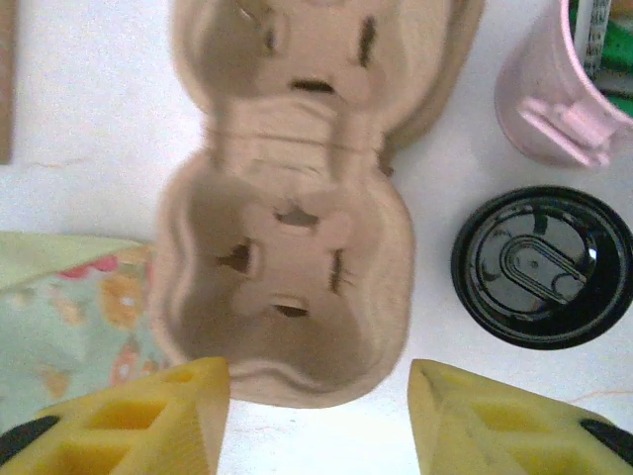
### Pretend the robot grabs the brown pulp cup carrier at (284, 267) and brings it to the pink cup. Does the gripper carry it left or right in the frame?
right

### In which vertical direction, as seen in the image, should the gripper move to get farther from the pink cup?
down

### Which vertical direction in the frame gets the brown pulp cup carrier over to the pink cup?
up

